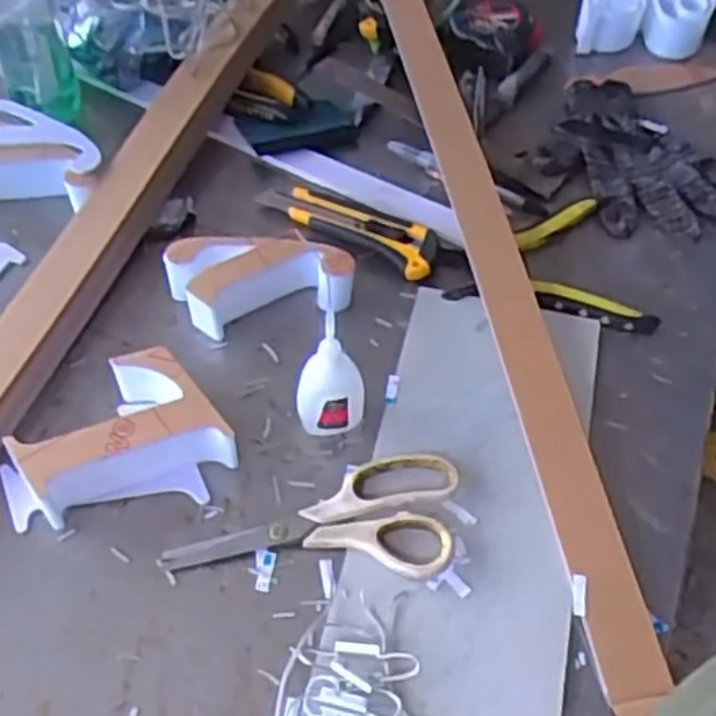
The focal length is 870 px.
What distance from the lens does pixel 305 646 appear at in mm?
500

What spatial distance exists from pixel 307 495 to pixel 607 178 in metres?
0.396

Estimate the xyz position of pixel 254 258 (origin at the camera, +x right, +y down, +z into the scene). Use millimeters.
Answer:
(-76, -73, 638)

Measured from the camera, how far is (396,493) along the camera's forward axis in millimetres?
562

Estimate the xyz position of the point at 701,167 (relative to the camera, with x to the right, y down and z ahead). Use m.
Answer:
(0.298, -0.165, 0.774)

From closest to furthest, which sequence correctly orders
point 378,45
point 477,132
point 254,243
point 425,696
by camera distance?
point 425,696 → point 254,243 → point 477,132 → point 378,45

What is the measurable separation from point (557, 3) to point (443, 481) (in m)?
0.707

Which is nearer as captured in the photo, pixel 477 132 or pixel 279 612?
pixel 279 612

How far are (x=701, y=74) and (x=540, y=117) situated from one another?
0.636 feet

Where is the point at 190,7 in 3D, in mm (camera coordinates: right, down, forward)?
(-155, -324, 805)

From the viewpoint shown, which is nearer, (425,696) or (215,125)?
(425,696)

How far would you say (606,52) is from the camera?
0.897 meters

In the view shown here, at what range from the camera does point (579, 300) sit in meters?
0.668

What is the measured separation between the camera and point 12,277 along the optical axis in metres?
0.678

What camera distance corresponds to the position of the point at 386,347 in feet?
2.111

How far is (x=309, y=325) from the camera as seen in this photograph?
0.658m

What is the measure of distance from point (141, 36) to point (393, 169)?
0.261 metres

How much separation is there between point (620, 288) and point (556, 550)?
0.786 ft

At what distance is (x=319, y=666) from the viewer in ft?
1.598

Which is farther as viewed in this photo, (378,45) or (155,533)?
(378,45)

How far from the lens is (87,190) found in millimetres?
690

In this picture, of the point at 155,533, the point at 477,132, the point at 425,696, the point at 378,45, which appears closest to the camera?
the point at 425,696

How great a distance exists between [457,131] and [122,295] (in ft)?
1.037
